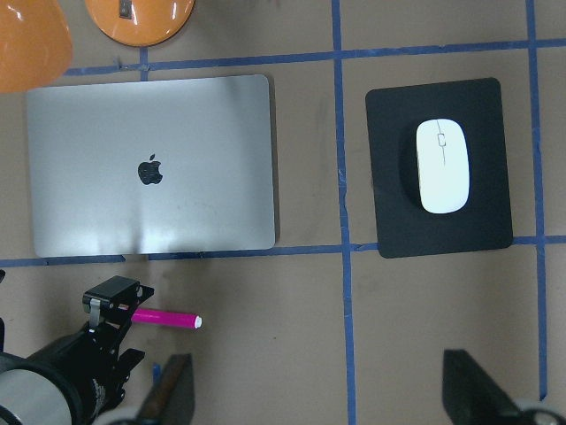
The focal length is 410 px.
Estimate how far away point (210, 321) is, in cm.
51.0
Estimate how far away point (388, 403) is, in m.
0.506
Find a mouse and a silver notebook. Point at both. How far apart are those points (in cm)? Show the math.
Mouse: pixel (443, 164), depth ~ 47.7 cm
Silver notebook: pixel (146, 167), depth ~ 50.3 cm
Difference in the image plane ~ 35.4 cm
Depth difference = 50.3 - 47.7 = 2.6 cm
Straight-line distance = sqrt(difference in the image plane**2 + depth difference**2) = sqrt(35.4**2 + 2.6**2) = 35.5 cm
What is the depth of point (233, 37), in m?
0.502
